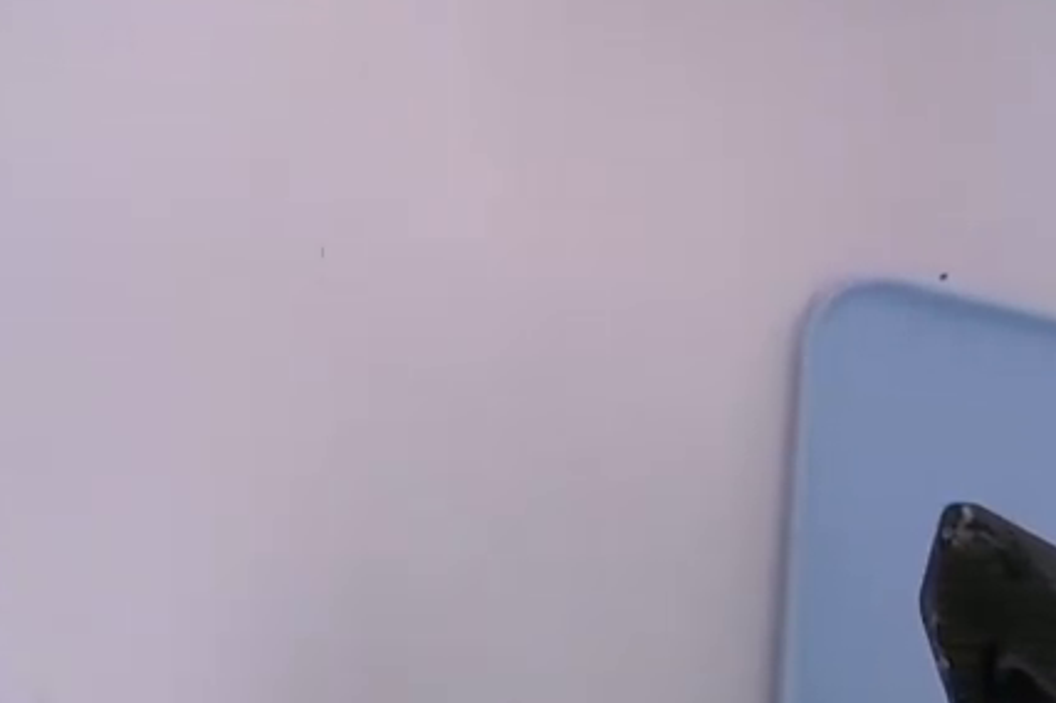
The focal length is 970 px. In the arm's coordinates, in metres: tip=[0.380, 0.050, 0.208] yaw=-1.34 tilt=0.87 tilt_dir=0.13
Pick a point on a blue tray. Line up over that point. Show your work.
Blue tray: at (938, 397)
Spot straight below the gripper: (372, 611)
Offset right in the image ≈ 0.213 m
Offset up in the image ≈ 0.074 m
Image right, in the arm's axes = (cos(yaw), sin(yaw)) = (cos(-1.34), sin(-1.34)) = (0.229, -0.973)
Image up, in the arm's axes = (-sin(yaw), cos(yaw)) = (0.973, 0.229)
Move = offset right * image right + offset up * image up = 0.213 * (0.229, -0.973) + 0.074 * (0.973, 0.229) = (0.121, -0.190) m
Goal = tip + move = (0.380, 0.050) + (0.121, -0.190) = (0.501, -0.140) m
Length of the move = sqrt(0.121^2 + (-0.190)^2) = 0.225 m
Already lined up (within 0.02 m)? 0.225 >= 0.02, so no
